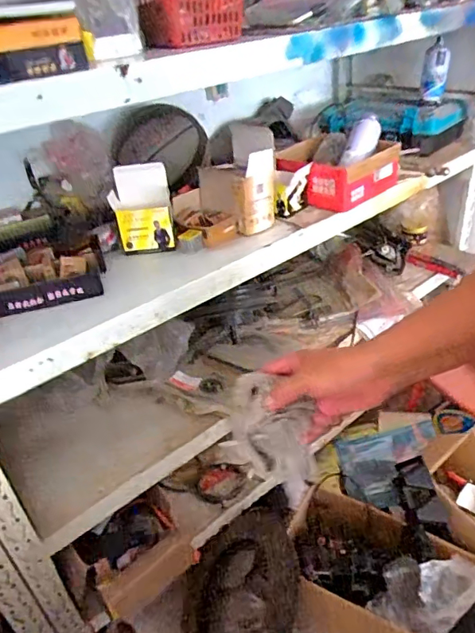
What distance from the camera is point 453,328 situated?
0.423m

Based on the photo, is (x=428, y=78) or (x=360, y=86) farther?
(x=360, y=86)

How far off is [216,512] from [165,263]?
66.1cm

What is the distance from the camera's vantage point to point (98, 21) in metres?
0.768

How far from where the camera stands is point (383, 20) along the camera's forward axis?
0.937 m

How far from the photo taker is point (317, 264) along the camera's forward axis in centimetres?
152.5

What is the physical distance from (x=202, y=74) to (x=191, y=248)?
0.352 m

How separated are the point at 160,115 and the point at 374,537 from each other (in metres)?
1.153

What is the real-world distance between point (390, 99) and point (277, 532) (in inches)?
49.73

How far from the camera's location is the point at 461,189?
147.6 cm

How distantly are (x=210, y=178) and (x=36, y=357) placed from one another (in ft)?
1.739

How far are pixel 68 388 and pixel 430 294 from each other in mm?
1104

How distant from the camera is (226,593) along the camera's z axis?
1.175 m

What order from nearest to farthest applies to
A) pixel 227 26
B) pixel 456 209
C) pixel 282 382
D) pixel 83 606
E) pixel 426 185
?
pixel 282 382 → pixel 227 26 → pixel 83 606 → pixel 426 185 → pixel 456 209

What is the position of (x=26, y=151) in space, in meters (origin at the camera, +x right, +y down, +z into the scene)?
(-0.475, -0.371, 1.063)

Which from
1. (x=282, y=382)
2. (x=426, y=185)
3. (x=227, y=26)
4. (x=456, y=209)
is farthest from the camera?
(x=456, y=209)

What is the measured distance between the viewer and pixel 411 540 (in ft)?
3.698

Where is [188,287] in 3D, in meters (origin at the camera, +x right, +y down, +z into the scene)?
(-0.090, -0.054, 0.875)

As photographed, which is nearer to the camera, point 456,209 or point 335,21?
point 335,21

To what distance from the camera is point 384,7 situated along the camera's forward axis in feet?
3.157

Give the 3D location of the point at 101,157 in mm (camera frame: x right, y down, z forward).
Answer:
(-329, -385, 1144)

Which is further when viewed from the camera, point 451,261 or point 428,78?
point 451,261

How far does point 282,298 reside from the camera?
142.3cm
